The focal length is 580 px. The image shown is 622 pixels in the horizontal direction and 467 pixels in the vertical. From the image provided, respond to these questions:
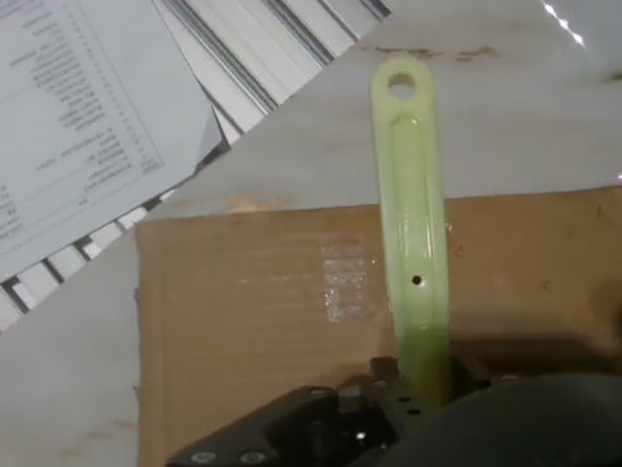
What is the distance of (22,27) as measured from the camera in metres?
0.37

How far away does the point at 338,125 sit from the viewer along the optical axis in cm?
34.9

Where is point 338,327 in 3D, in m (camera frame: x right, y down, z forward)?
(0.016, 0.052, 0.326)

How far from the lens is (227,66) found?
35.9 cm

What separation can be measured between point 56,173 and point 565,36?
0.32m

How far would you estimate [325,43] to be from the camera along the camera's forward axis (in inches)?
14.15

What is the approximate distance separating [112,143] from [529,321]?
262 millimetres

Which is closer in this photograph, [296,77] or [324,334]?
[324,334]

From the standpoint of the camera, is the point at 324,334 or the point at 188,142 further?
the point at 188,142

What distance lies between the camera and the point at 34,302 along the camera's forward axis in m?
0.34

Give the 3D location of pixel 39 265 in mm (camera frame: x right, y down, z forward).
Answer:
(-157, 18, 345)

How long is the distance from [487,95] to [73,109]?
24.9 centimetres

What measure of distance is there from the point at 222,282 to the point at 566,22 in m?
0.26

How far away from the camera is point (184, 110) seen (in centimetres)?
35.2

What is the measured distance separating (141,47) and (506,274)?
25.5cm

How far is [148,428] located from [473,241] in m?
0.21

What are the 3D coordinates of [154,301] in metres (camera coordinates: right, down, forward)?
(-0.088, 0.039, 0.334)

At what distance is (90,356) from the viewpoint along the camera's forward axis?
33.4 cm

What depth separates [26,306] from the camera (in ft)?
1.12

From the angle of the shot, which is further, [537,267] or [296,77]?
[296,77]

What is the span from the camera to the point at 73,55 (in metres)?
0.36
